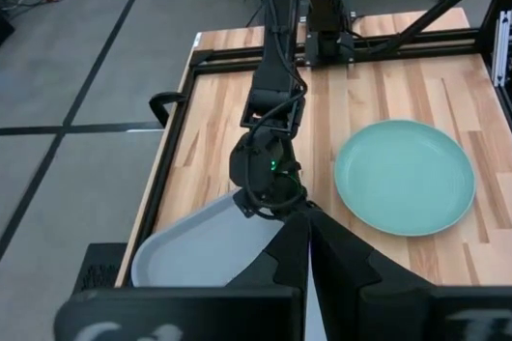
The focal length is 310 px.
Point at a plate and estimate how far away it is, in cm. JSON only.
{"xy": [405, 176], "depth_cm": 60.7}
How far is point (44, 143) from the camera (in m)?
2.08
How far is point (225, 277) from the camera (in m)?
0.56
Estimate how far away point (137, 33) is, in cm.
265.7
